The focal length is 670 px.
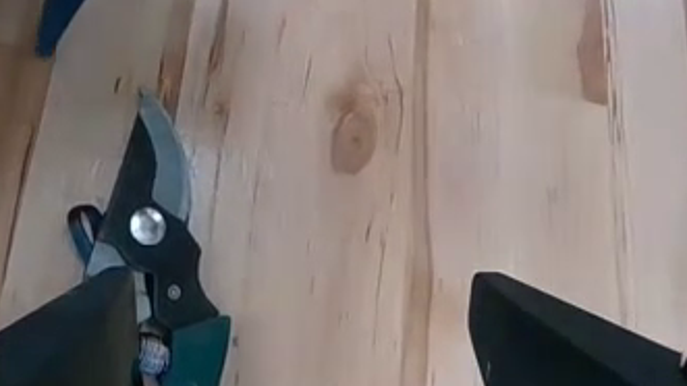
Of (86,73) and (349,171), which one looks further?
(349,171)

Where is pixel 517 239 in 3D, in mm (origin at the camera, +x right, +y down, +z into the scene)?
(64, 18, 263)

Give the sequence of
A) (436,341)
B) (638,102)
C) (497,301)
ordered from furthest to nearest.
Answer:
1. (638,102)
2. (436,341)
3. (497,301)

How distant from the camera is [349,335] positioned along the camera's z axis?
0.228 metres

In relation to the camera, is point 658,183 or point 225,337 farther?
point 658,183

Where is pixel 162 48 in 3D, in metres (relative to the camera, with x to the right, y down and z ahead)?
(-0.065, -0.052, 0.234)

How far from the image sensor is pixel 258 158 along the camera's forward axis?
0.771 ft

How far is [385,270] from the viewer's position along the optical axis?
0.786ft

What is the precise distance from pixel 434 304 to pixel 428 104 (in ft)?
0.252

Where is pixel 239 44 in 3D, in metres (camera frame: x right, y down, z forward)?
(-0.039, -0.055, 0.246)

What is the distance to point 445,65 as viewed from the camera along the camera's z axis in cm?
27.5

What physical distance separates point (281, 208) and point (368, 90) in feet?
0.197

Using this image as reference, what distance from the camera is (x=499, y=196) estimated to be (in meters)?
0.266

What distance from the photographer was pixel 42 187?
20.5 cm

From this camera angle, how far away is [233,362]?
0.211 meters

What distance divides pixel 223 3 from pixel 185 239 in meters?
0.095

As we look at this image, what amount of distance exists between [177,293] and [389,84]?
0.385ft

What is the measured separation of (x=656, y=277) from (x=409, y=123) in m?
0.114

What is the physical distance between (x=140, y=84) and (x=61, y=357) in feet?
0.559

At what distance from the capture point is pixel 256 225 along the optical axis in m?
0.227

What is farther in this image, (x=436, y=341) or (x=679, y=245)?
(x=679, y=245)

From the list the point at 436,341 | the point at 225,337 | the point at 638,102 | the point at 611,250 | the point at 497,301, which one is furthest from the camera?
the point at 638,102

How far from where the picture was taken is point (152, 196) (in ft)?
0.676
